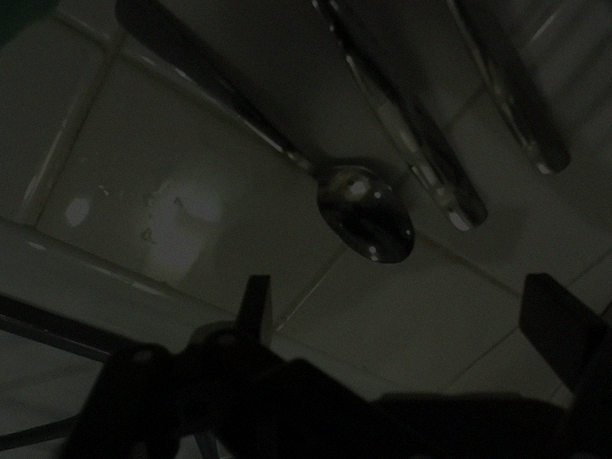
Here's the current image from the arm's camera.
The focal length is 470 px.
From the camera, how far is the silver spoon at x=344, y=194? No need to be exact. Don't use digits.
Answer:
eighteen centimetres
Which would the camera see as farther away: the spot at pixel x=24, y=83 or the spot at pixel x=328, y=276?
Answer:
the spot at pixel x=328, y=276
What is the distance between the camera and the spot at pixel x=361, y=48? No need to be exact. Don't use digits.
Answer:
sixteen centimetres
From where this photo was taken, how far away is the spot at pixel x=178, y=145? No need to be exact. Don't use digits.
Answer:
seventeen centimetres
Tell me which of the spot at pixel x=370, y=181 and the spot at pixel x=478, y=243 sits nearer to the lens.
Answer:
the spot at pixel x=370, y=181
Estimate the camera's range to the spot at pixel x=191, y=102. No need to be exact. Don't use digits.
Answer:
sixteen centimetres
